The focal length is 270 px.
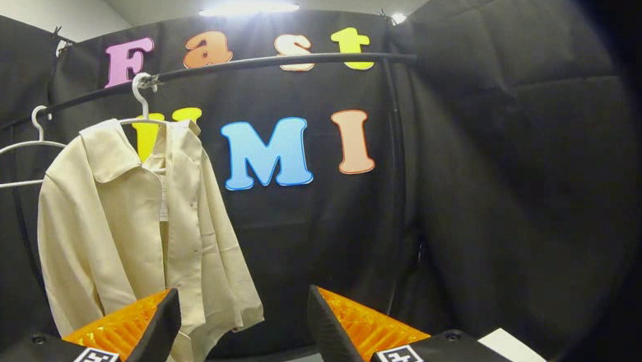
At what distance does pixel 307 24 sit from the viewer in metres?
1.100

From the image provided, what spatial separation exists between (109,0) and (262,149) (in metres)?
2.504

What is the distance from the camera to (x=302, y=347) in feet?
4.003

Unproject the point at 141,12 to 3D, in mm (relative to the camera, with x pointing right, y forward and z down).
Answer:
(-1663, 1709, -2051)

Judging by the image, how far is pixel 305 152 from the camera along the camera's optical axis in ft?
3.472

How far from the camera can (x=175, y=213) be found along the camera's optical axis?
0.393m

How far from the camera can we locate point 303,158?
1051 mm

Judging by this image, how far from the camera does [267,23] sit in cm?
105.2

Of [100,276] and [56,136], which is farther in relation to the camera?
[56,136]

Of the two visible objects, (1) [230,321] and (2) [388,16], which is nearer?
(1) [230,321]

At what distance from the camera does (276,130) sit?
40.43 inches

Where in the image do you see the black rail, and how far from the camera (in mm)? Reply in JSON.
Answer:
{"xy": [241, 63], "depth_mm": 374}

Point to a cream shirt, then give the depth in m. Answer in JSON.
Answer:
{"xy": [134, 224], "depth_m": 0.286}

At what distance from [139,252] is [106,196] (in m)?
0.104

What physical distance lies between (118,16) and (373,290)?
11.277 feet

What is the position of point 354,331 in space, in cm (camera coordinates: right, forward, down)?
(2.1, 10.2, 7.5)

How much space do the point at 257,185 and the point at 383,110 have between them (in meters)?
0.686

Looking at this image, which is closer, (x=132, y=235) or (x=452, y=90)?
(x=132, y=235)

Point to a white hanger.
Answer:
[141, 101]

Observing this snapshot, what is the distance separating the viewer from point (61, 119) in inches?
28.87
